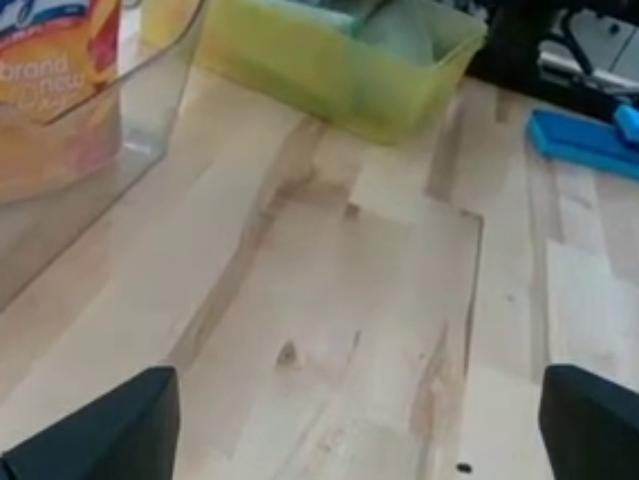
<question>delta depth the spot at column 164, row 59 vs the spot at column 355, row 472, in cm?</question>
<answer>11.9</answer>
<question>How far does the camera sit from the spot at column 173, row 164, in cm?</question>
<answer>44.0</answer>
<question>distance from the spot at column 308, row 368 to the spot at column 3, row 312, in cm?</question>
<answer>13.4</answer>
